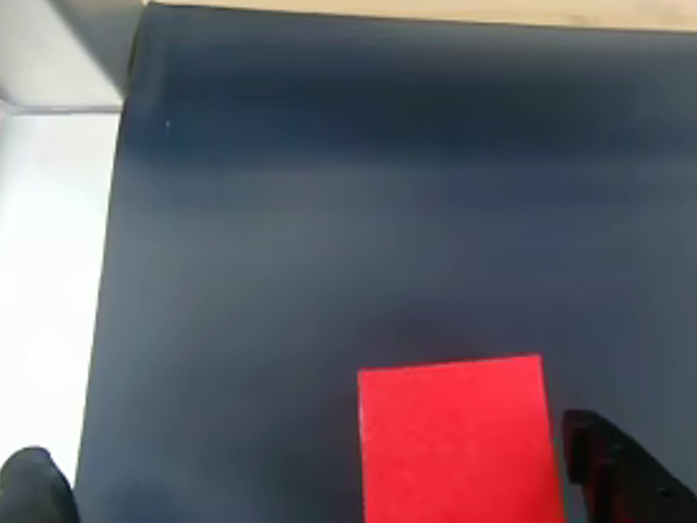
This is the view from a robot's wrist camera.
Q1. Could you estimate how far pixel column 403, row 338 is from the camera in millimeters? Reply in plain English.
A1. Pixel column 403, row 338 sits about 170 mm away.

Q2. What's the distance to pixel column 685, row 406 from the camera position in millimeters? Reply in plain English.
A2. I'd estimate 160 mm.

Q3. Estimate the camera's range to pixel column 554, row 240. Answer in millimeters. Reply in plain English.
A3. Somewhere near 173 mm.

